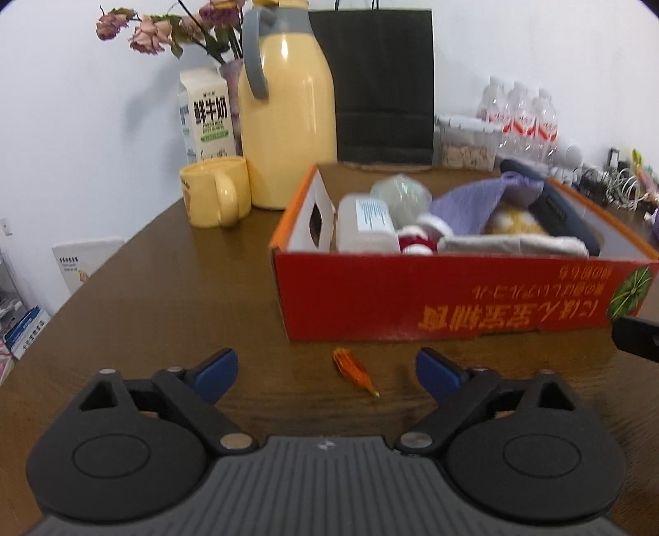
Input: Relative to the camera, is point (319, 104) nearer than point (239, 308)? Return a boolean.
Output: false
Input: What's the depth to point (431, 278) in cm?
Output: 16.7 cm
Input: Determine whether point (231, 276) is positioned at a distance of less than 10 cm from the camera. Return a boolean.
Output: false
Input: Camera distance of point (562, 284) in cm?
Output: 16.3 cm
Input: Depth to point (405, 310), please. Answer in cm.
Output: 18.3 cm
